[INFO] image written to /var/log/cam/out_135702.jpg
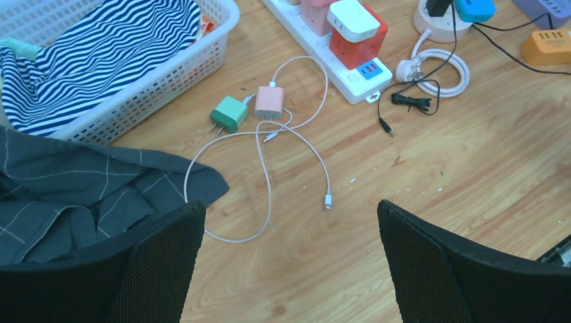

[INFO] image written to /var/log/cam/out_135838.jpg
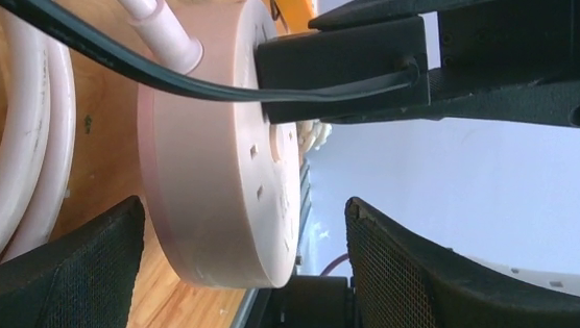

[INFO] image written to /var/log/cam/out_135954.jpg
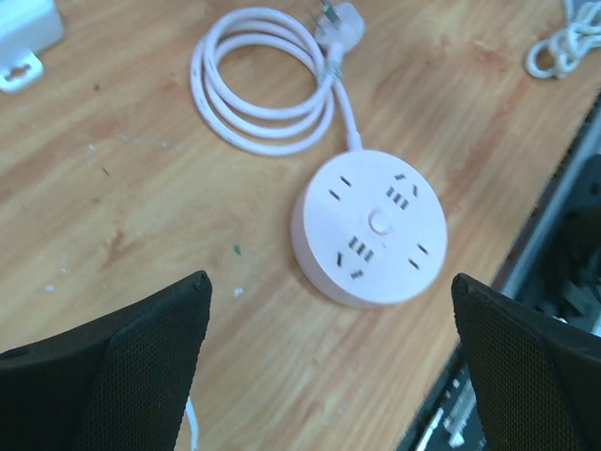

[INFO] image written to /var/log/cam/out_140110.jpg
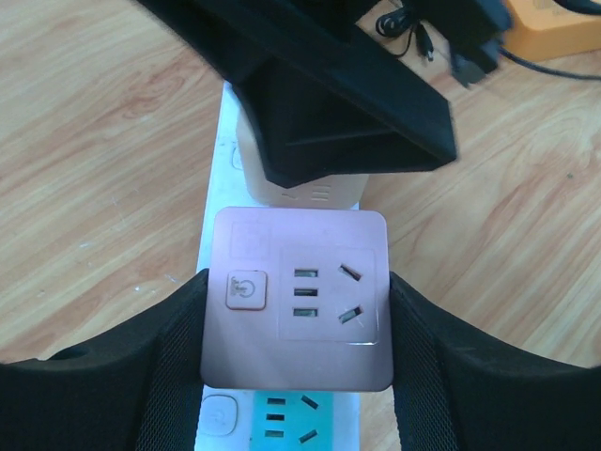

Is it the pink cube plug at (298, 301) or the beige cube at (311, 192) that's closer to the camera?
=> pink cube plug
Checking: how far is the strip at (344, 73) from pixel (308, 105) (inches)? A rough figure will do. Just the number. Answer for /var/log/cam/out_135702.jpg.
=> 3
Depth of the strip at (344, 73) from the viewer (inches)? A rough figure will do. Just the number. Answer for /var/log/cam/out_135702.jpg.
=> 18
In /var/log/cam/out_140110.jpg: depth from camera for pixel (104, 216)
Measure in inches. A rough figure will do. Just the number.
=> 9
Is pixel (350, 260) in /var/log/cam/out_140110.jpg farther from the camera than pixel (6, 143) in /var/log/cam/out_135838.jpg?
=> Yes
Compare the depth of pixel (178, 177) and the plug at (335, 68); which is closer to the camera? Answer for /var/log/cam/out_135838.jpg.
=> pixel (178, 177)
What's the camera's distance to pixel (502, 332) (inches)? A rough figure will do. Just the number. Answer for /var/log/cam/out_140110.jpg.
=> 9
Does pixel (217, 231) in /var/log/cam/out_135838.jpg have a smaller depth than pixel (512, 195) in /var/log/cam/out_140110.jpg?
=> Yes
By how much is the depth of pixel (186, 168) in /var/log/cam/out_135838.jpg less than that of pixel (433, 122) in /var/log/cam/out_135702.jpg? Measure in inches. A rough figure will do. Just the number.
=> 14
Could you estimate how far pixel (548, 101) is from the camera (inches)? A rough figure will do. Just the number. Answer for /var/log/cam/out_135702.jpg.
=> 19
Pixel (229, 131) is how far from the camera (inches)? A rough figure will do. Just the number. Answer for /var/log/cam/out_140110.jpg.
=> 9
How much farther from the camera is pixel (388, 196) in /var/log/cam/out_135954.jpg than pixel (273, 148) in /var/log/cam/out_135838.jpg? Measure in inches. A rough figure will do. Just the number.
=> 4
